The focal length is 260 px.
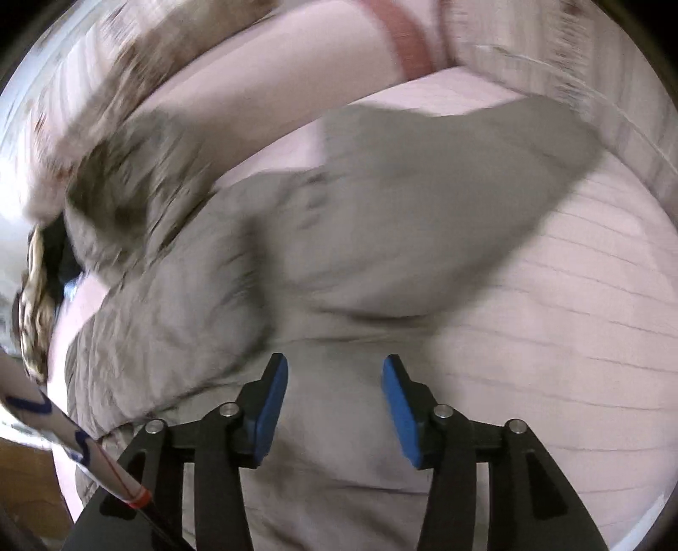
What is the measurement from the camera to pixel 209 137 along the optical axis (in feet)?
1.124

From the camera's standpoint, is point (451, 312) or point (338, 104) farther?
point (338, 104)

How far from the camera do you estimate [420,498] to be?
0.093 metres

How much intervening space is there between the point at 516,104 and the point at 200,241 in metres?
0.411

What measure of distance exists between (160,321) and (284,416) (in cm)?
18.7

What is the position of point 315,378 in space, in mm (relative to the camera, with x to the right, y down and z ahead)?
(-11, 50, 145)

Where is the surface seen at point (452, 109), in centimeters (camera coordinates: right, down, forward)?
(16.3, -25.5, 26.8)

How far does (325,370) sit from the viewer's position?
0.475 ft

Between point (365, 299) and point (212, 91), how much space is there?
1.409ft

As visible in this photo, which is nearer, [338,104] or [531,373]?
[531,373]

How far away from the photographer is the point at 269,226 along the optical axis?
0.213 m

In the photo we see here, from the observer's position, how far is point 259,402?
8.2 cm

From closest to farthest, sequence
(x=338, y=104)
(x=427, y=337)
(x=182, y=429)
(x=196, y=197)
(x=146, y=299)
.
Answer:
(x=182, y=429) < (x=427, y=337) < (x=146, y=299) < (x=196, y=197) < (x=338, y=104)

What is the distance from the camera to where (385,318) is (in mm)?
159

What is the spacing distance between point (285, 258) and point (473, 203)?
5.50 inches

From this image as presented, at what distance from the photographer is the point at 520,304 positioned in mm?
154

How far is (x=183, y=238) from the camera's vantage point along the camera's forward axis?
0.267 meters
